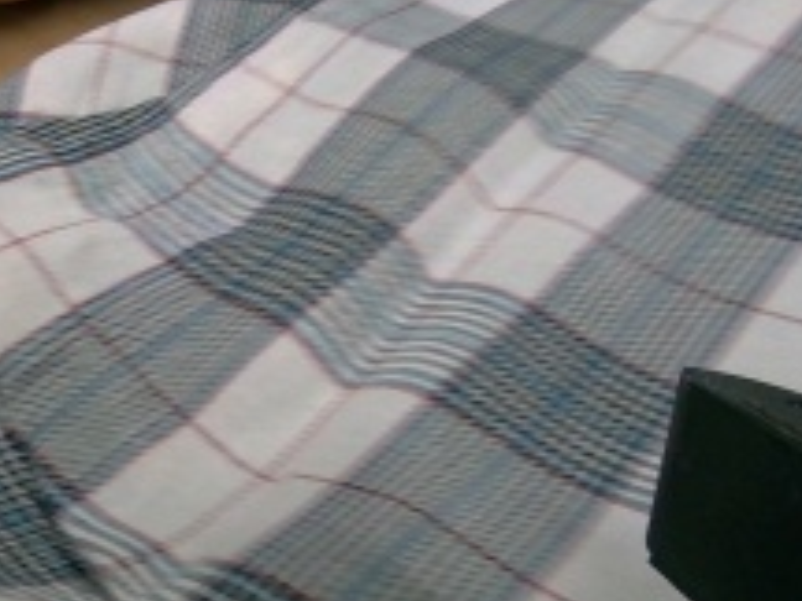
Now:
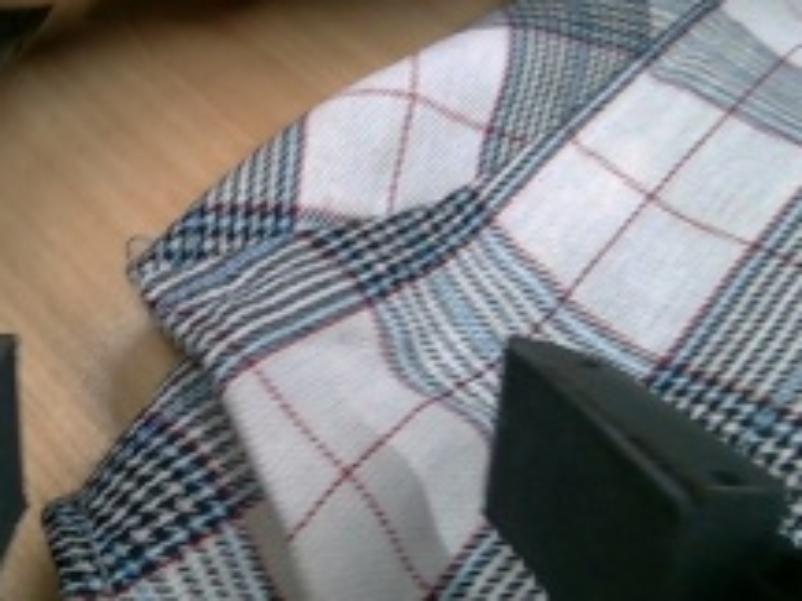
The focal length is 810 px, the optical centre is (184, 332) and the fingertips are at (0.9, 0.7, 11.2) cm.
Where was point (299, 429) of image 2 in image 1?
out of view
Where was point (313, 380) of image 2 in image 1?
[11, 203]
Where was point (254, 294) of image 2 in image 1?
out of view
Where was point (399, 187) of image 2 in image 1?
[99, 98]
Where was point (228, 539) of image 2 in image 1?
out of view
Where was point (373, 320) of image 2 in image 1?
[66, 174]
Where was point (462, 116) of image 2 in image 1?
[151, 54]
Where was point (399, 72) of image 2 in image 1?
[104, 29]
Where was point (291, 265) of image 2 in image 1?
[8, 144]
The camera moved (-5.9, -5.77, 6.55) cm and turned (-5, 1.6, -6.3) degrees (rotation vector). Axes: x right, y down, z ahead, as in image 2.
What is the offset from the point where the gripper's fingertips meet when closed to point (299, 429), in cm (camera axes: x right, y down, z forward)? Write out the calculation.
In image 1: out of view, so can't triangulate
Estimated depth ≈ 11.1 cm
Right of the camera = (x - centre x) * depth / focal length = (299 - 184) * 11.1 / 810 = 1.6 cm
Down from the camera = (y - centre y) * depth / focal length = (429 - 332) * 11.1 / 810 = 1.3 cm
From the fingertips = (right, down, depth) - fingertips = (1.6, 1.3, 11.1) - (0.9, 0.7, 11.2) = (0.7, 0.6, -0.1) cm
Would the fingertips close on that exact spot? yes
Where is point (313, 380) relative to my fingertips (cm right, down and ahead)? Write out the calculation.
In image 1: (11, 203)
Lens distortion: small
Without the rotation = (11, 203) rotated by (5, -1.6, 6.3) degrees = (3, 108)
Disparity in x = 3 - 313 = -310 px
Pixels from centre = 3 - 184 = -181 px
Depth = (focal length * move right - pixels from centre * move ahead) / disparity = (810 * (-5.9) - (-181) * 6.55) / (-310) = (-4779 - (-1185.55)) / (-310) = -3593.45 / (-310) = 11.6 cm
Right of the camera = (x - centre x) * depth / focal length = (313 - 184) * 11.6 / 810 = 1.8 cm
Down from the camera = (y - centre y) * depth / focal length = (380 - 332) * 11.6 / 810 = 0.7 cm
From the fingertips = (right, down, depth) - fingertips = (1.8, 0.7, 11.6) - (0.9, 0.7, 11.2) = (0.9, 0.0, 0.4) cm
Would the fingertips close on that exact spot? yes
